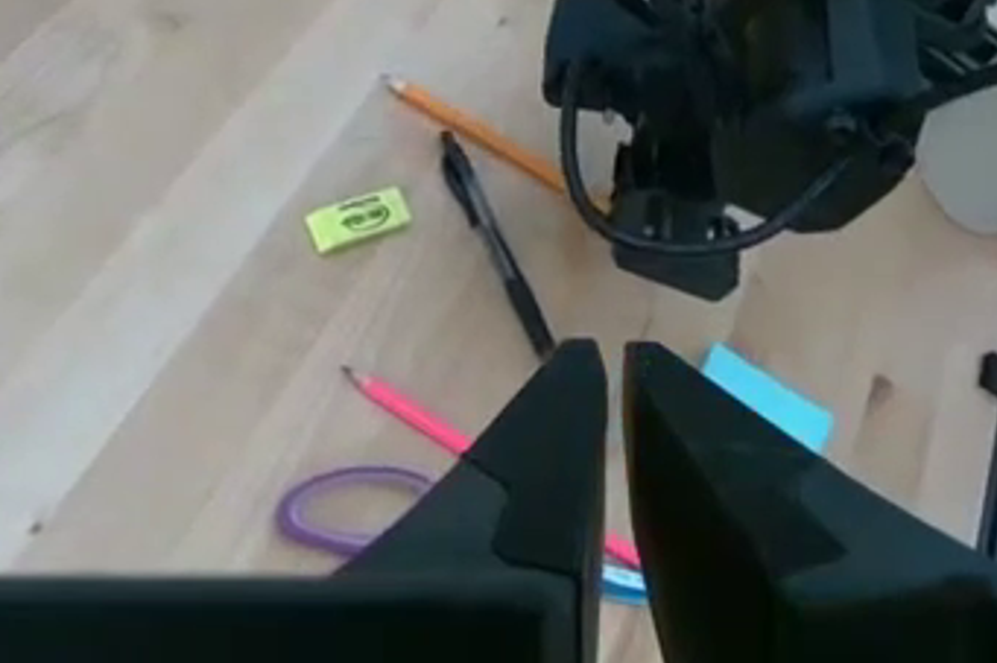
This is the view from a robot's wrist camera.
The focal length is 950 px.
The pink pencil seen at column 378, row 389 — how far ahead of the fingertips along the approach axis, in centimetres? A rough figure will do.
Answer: about 28 centimetres
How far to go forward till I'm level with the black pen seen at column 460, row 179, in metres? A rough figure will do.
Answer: about 0.37 metres
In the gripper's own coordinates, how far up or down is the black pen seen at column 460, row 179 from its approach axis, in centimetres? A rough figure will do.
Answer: down by 9 centimetres
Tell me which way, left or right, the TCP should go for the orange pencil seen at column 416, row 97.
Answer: left
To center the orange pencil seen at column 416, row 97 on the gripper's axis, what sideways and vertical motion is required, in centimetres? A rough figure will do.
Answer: left by 7 centimetres and down by 5 centimetres
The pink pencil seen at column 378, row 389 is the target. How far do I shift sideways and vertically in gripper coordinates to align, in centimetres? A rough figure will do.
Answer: left by 8 centimetres and down by 16 centimetres
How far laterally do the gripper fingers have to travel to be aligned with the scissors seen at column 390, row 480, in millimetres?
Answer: left by 73 millimetres
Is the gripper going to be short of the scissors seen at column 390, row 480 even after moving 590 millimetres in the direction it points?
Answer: no
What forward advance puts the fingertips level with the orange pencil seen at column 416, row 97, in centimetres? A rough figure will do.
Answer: about 40 centimetres
